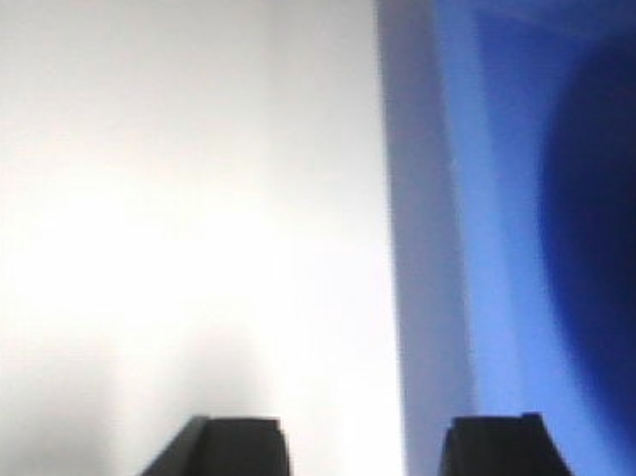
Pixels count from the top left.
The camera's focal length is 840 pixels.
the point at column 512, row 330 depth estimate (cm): 21.6
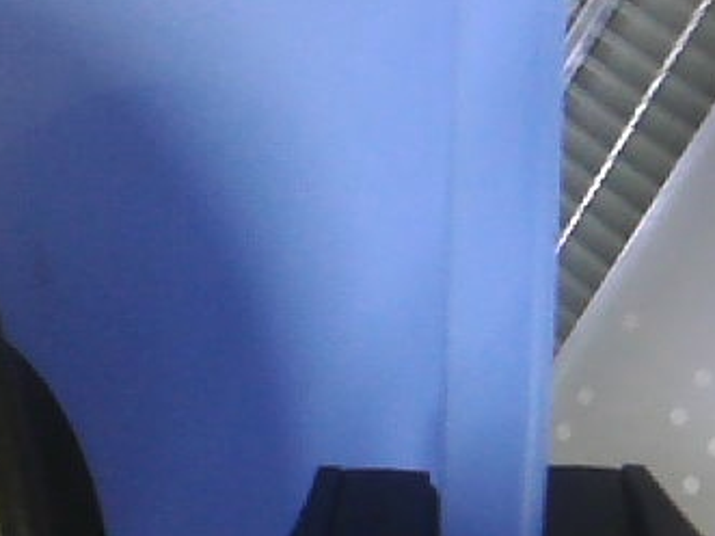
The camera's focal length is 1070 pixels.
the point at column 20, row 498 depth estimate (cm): 11.0
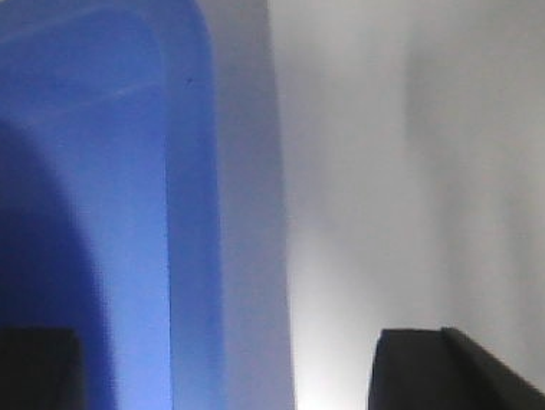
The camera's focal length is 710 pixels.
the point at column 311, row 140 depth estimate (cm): 18.8
